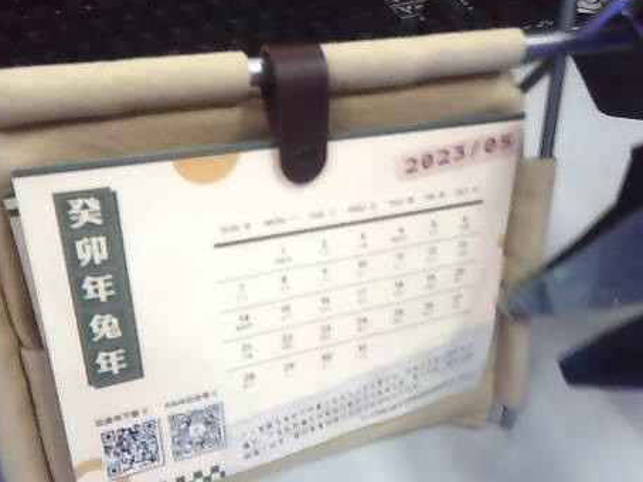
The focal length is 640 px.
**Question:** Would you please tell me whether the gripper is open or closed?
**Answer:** It is open.

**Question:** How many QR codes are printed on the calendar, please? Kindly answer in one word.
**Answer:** Two

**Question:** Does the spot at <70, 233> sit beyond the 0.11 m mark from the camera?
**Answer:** Yep

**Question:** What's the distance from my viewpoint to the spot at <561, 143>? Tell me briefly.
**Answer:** Around 0.438 m.

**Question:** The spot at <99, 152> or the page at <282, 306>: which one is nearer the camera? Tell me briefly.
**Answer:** The nearer one is the spot at <99, 152>.

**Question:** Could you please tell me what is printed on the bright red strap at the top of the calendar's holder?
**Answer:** The strap is dark brown, with no visible print.

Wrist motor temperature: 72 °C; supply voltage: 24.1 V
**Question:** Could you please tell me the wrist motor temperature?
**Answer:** 72 °C

